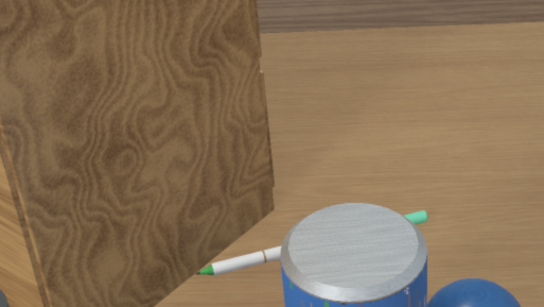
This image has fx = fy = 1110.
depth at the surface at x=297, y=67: 33.5 inches
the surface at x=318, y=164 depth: 29.5 inches
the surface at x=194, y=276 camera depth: 26.3 inches
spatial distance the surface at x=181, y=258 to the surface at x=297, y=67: 9.6 inches
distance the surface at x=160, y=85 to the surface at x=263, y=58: 11.1 inches
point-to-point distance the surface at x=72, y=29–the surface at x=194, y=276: 7.8 inches
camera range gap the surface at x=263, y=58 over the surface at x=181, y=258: 8.2 inches
